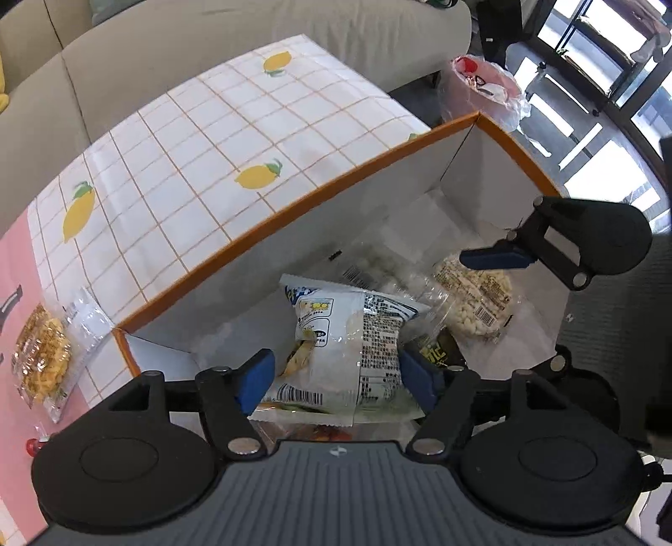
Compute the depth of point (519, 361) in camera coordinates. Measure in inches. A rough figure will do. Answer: approximately 10 inches
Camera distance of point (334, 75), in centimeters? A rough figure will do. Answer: approximately 36 centimeters
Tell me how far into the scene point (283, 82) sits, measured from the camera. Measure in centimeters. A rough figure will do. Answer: approximately 35 centimeters
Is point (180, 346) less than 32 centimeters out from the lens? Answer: yes
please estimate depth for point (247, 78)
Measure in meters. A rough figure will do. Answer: approximately 0.35 meters
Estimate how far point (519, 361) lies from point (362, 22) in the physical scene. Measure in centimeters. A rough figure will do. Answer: approximately 67 centimeters
